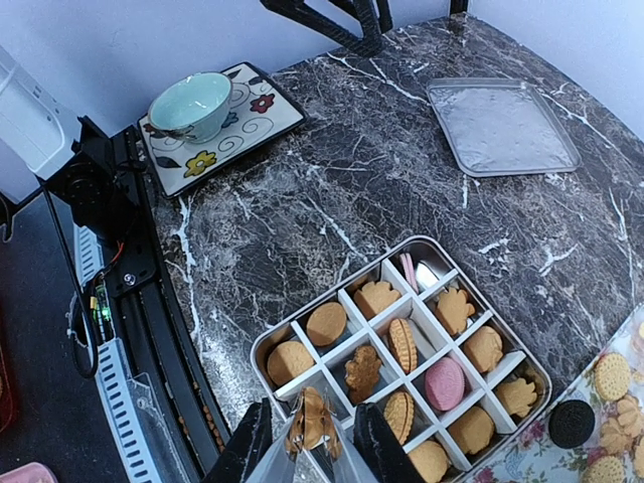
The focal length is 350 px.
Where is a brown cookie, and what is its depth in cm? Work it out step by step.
Position in the image: (327, 321)
Edges: (316, 308), (336, 338)
Apparent size = √((336 − 316)² + (338 − 308)²) = 36 px
Actual size ≈ 3.0 cm
Distance = focal length × actual size / apparent size = 350 × 3.0 / 36 = 29.2 cm
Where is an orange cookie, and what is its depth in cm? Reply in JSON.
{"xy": [289, 359], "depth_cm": 27.9}
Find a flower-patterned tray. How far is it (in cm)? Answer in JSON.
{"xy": [263, 113], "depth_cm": 45.5}
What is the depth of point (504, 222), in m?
0.337
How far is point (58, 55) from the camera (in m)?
0.362
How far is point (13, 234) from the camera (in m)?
0.440
